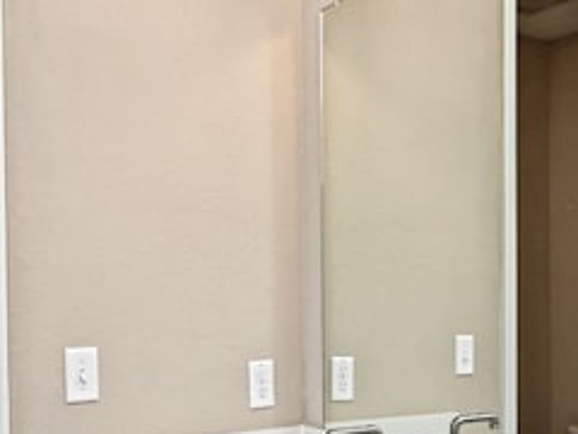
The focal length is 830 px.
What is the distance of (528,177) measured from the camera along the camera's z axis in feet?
5.32

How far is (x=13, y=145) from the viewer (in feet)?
5.35

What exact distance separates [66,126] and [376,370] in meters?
0.86

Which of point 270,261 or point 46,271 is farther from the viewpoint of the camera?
point 270,261

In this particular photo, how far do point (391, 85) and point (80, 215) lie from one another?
0.75 m

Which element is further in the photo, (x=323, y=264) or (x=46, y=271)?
(x=323, y=264)

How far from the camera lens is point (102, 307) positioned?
5.57 ft

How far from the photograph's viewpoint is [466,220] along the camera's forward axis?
1.75m

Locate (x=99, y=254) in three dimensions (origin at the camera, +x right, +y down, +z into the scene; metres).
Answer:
(-0.39, 0.08, 1.71)

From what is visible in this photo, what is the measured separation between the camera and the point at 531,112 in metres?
1.62

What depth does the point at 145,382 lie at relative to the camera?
174cm

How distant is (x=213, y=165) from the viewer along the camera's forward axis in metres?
1.90

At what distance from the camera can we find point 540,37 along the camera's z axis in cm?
161

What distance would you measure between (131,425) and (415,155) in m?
0.85

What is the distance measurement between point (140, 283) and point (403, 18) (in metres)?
0.80

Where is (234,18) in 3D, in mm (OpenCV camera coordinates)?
(-129, -448, 1976)

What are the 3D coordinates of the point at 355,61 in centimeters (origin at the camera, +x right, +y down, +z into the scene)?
(15, -35, 197)

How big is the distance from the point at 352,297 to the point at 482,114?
0.50 m

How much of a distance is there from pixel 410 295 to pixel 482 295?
205mm

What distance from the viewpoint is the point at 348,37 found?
6.50 ft

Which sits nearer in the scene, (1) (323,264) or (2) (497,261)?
(2) (497,261)
